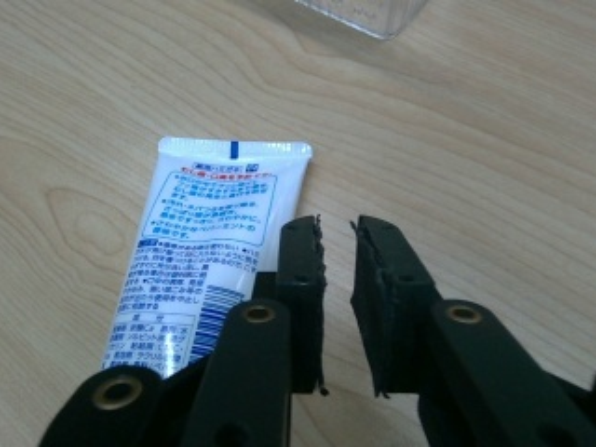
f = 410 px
From the viewpoint of this photo, the white tube seen at (203,243) is 129 millimetres away.
In this photo, of point (405,69) and point (468,319), the one closer to the camera is point (468,319).
In terms of distance to the camera, between point (174,97) and point (336,272) the larger belongs to point (174,97).
Looking through the camera, point (209,161) is about 160 millimetres away.
The camera's distance to point (216,172) comes out to 157 millimetres.
Point (565,79) is at a depth of 171 millimetres.
